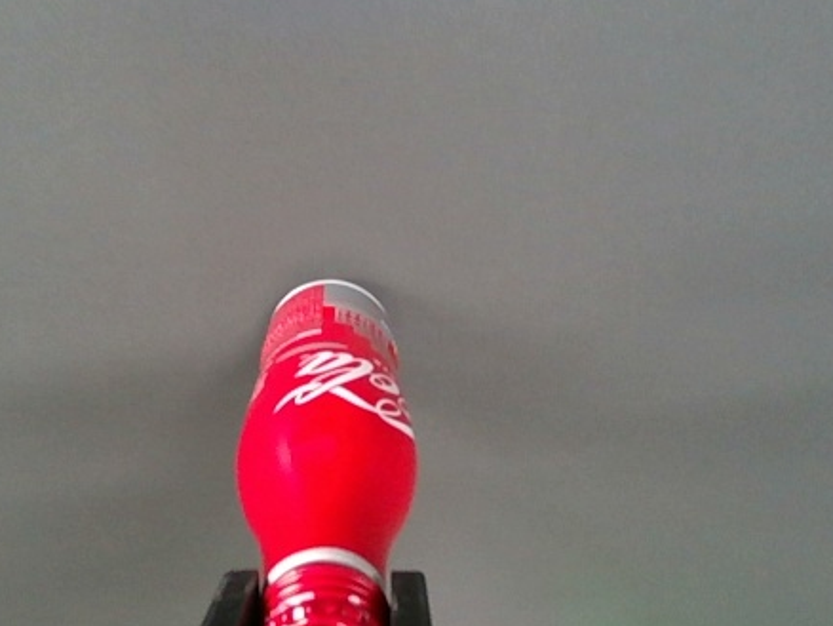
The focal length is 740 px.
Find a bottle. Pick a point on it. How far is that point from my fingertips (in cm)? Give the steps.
Where the fingertips would meet: pixel (314, 612), depth: about 15.5 cm
Bottle: pixel (328, 440), depth: about 18.4 cm
Ahead = object depth - fingertip depth = 18.4 - 15.5 = 2.9 cm
Right of the fingertips: about 0.2 cm
Down from the fingertips: about -3.3 cm
Total distance = sqrt(ahead^2 + right^2 + down^2) = sqrt(2.9^2 + 0.2^2 + (-3.3)^2) = 4.4 cm
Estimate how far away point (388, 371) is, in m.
0.23
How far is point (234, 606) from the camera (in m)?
0.13
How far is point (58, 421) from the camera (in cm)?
32.7
